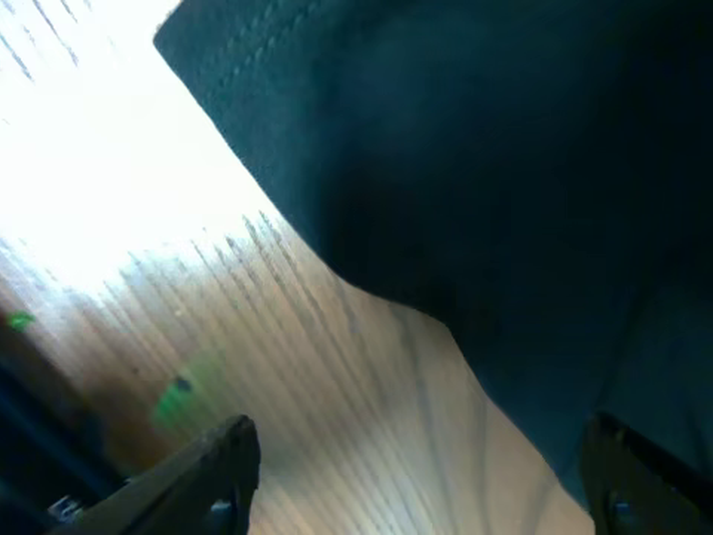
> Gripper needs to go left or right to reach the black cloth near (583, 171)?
right
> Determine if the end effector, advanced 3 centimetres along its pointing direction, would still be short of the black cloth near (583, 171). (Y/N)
Y
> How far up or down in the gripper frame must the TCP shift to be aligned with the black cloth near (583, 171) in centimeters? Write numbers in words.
up by four centimetres
